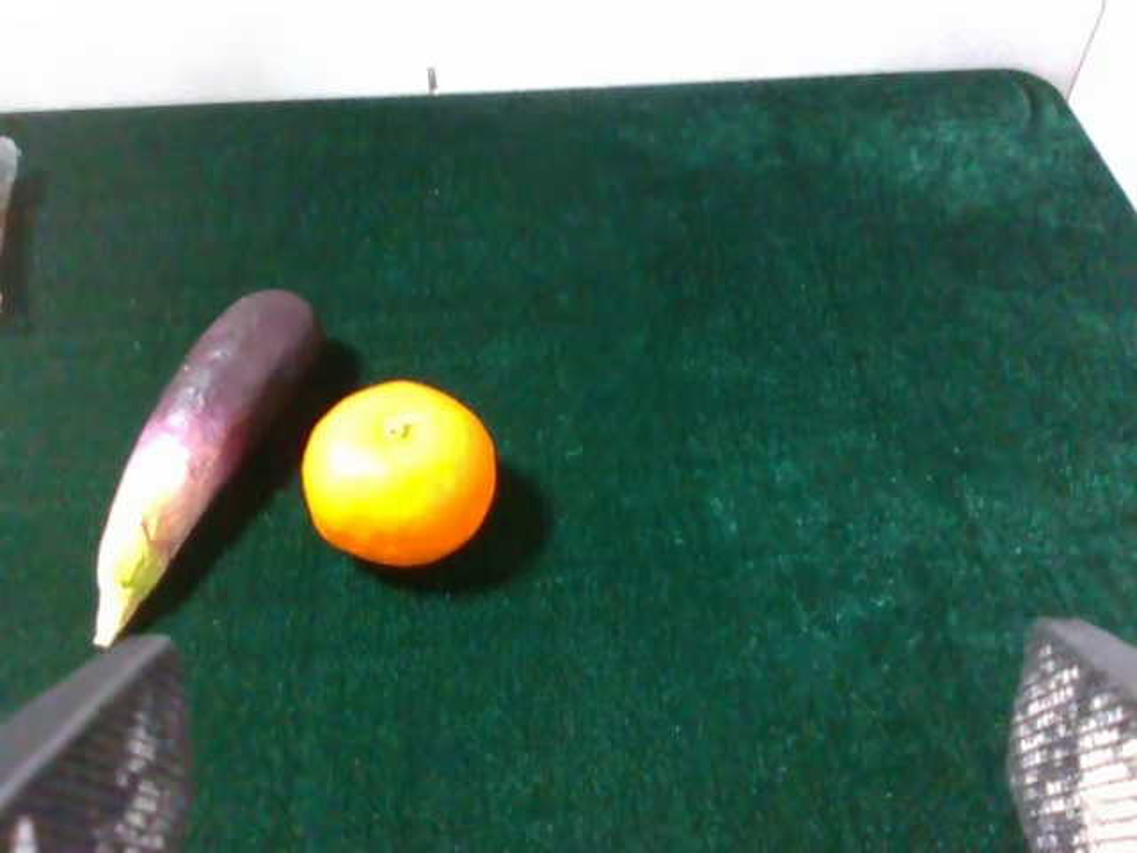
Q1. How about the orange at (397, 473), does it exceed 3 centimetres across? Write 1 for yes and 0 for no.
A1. 1

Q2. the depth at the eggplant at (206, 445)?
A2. 43.3 centimetres

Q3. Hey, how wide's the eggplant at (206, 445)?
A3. 4.0 centimetres

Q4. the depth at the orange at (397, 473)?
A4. 39.9 centimetres

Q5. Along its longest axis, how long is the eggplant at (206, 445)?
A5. 14.5 centimetres

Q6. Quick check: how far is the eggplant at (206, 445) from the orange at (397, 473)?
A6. 8.9 centimetres

